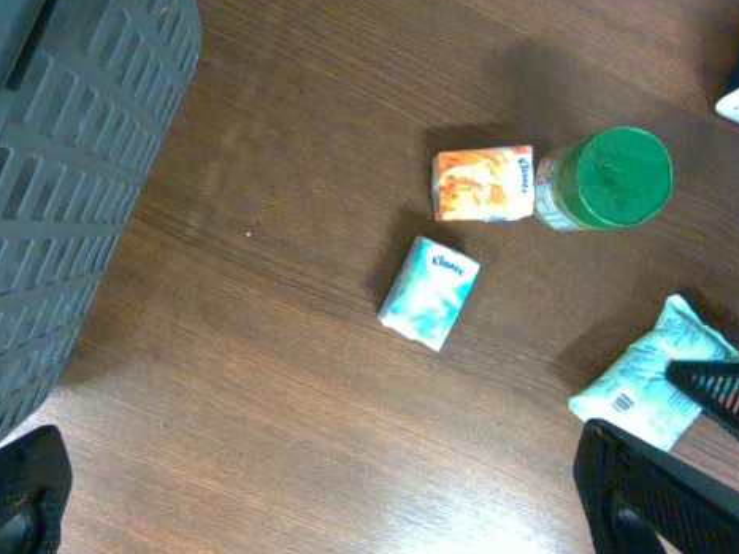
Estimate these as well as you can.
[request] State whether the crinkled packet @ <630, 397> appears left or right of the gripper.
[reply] right
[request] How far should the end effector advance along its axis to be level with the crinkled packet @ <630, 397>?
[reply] 0.247 metres
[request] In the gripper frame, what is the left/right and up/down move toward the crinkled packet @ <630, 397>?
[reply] right by 0.239 metres and down by 0.196 metres
